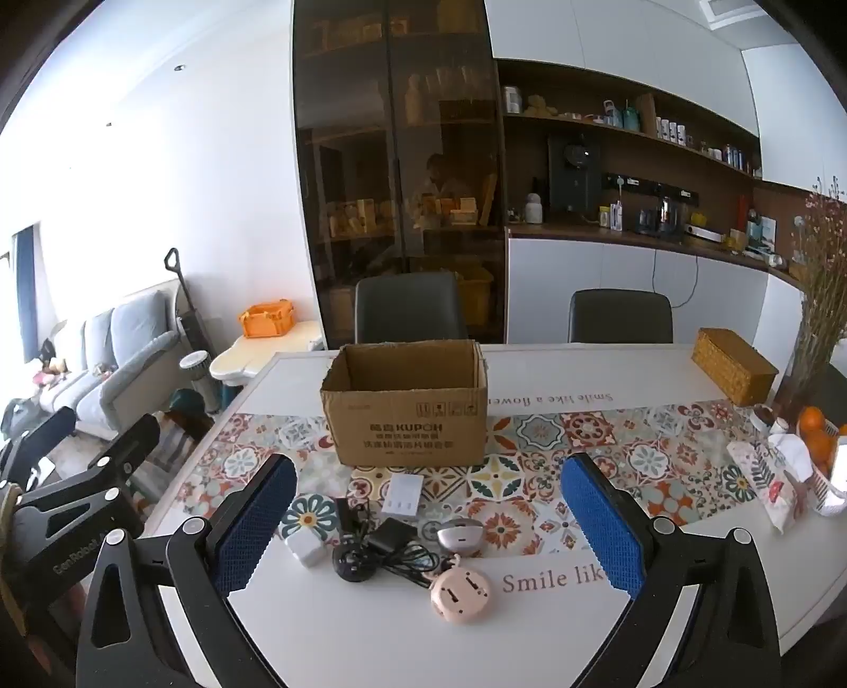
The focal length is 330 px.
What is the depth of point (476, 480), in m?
0.470
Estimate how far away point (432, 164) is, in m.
1.141
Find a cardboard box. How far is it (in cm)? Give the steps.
Pixel: (398, 405)
Edges: (323, 406), (486, 402)
Size in pixels = √((486 - 323)² + (406 - 402)²) = 163 px
Actual size ≈ 22.7 cm
Depth = focal length · actual size / size in pixels = 330 · 22.7 / 163 = 46.0 cm
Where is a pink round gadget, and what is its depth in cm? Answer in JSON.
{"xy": [460, 593], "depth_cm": 28.6}
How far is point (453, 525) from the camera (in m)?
0.374
